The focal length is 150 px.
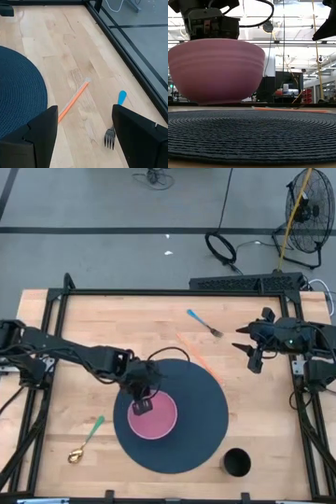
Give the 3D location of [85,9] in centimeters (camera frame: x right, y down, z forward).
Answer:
(0.6, -33.3, 67.5)

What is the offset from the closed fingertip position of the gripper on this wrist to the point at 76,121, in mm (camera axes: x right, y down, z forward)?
(-17, 66, 230)

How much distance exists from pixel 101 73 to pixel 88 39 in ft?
0.53

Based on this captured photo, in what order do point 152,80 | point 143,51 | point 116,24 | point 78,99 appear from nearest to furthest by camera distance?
point 78,99
point 152,80
point 143,51
point 116,24

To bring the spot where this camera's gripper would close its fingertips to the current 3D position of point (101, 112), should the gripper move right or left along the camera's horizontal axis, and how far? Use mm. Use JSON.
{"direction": "right", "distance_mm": 41}

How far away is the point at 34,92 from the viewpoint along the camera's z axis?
0.36 metres

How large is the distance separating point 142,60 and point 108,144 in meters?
1.90

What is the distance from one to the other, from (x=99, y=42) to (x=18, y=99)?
343 mm

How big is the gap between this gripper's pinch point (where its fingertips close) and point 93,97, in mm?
283

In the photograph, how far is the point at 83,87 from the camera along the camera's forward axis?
40.3 centimetres

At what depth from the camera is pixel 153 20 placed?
2821 millimetres

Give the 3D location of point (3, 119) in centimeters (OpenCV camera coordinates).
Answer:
(-17.1, 7.5, 30.1)

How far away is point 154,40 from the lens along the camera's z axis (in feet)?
7.87

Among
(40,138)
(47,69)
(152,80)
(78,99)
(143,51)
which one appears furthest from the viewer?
(143,51)

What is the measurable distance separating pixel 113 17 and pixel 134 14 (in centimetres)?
46.4

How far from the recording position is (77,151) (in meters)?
0.30

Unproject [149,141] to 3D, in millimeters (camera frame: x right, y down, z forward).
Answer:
(28, 25, 67)

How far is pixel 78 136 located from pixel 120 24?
249.6 cm

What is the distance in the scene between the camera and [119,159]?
0.31m

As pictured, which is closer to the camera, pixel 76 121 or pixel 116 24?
pixel 76 121

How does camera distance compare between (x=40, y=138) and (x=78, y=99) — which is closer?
(x=40, y=138)

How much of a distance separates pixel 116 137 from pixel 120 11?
293.2 cm

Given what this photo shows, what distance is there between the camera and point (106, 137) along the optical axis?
33.1 centimetres

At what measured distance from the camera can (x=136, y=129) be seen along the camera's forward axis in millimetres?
76

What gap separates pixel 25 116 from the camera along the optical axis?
0.32m

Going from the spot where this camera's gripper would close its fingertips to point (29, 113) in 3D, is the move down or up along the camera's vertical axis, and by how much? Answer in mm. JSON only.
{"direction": "down", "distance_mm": 47}

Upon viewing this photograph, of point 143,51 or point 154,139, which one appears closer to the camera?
point 154,139
